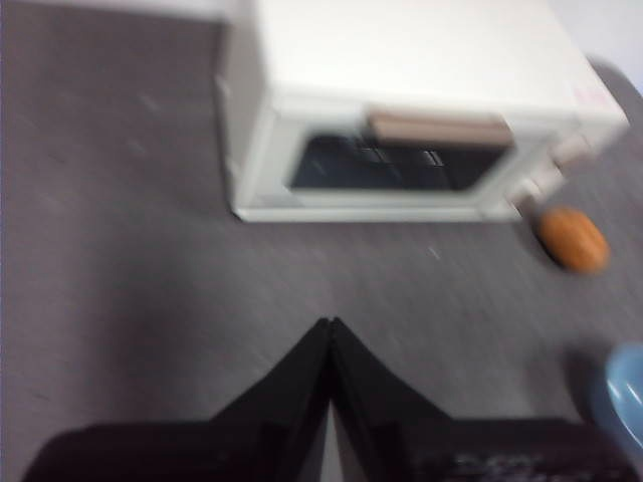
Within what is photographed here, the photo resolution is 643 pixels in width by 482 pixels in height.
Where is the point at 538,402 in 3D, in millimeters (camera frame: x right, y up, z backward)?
(223, -172, -490)

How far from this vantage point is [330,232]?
20.77 inches

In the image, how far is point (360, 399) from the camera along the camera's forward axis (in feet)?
0.28

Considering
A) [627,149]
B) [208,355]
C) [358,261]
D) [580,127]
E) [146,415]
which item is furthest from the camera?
[627,149]

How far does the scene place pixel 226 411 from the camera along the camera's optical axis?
0.08 metres

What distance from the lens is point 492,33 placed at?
1.526ft

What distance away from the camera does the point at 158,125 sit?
534 mm

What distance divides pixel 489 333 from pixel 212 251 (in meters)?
0.32

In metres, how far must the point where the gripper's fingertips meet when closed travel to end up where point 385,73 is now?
0.30

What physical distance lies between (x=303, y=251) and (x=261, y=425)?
0.45m

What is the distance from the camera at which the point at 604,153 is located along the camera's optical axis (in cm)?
79.7

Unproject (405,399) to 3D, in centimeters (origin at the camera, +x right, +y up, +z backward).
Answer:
(1.4, -2.9, -8.5)

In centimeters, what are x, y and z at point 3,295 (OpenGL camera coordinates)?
(-27.5, -4.6, -38.7)

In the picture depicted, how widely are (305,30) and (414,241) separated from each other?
0.28 meters

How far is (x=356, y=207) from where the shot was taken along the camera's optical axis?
1.631 feet

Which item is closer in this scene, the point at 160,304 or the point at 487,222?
the point at 160,304

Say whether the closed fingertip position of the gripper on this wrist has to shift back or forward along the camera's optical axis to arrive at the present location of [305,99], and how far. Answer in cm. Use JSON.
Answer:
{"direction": "forward", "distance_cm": 21.5}

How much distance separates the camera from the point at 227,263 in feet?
1.53

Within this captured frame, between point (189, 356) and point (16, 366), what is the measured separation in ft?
0.43

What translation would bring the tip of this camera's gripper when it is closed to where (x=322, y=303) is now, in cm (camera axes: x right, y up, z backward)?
(-0.8, -3.5, -35.1)

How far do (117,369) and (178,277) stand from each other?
0.322 feet

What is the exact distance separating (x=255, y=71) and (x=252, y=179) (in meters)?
0.09

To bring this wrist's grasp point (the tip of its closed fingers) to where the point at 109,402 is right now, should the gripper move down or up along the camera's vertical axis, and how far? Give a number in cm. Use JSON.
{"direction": "down", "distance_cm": 10.0}

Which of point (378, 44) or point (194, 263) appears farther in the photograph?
point (194, 263)

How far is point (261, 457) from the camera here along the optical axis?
0.06m

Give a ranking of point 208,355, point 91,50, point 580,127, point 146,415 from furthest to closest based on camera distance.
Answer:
point 91,50 > point 580,127 > point 208,355 > point 146,415
